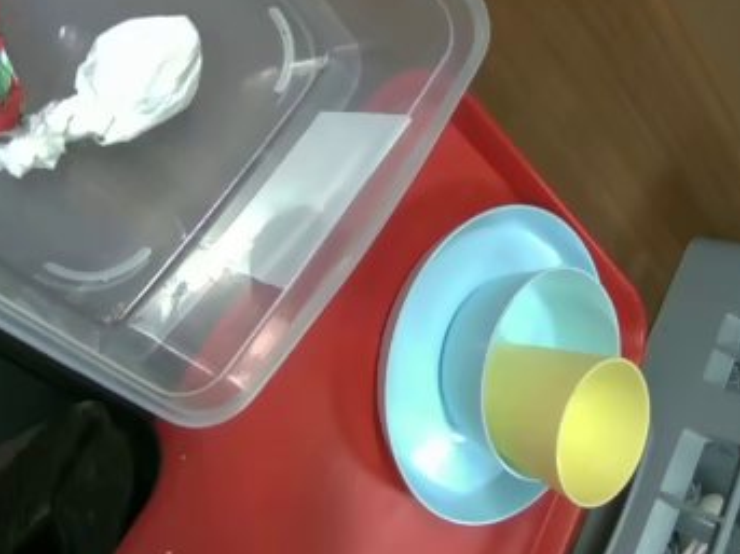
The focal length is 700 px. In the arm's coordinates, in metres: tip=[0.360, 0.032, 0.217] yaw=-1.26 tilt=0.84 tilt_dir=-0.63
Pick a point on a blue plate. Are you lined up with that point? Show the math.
Blue plate: at (516, 240)
Where the gripper would land if lowered straight down: (54, 274)
Gap right in the image ≈ 0.248 m
Gap up in the image ≈ 0.003 m
Image right, in the arm's axes = (cos(yaw), sin(yaw)) = (cos(-1.26), sin(-1.26)) = (0.306, -0.952)
Image up, in the arm's axes = (-sin(yaw), cos(yaw)) = (0.952, 0.306)
Move = gap right × image right + gap up × image up = 0.248 × (0.306, -0.952) + 0.003 × (0.952, 0.306) = (0.079, -0.235) m
Goal = tip + move = (0.360, 0.032) + (0.079, -0.235) = (0.439, -0.203) m
Distance to move = √(0.079² + (-0.235)²) = 0.248 m
Lined up (within 0.02 m)? 0.248 ≥ 0.02, so no
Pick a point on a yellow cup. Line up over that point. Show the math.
Yellow cup: at (564, 397)
Where the gripper would land if lowered straight down: (54, 274)
Gap right in the image ≈ 0.200 m
Gap up in the image ≈ -0.065 m
Image right, in the arm's axes = (cos(yaw), sin(yaw)) = (cos(-1.26), sin(-1.26)) = (0.306, -0.952)
Image up, in the arm's axes = (-sin(yaw), cos(yaw)) = (0.952, 0.306)
Move = gap right × image right + gap up × image up = 0.200 × (0.306, -0.952) + (-0.065) × (0.952, 0.306) = (-0.001, -0.210) m
Goal = tip + move = (0.360, 0.032) + (-0.001, -0.210) = (0.359, -0.178) m
Distance to move = √((-0.001)² + (-0.210)²) = 0.210 m
Lined up before moving (within 0.02 m)? 0.210 ≥ 0.02, so no
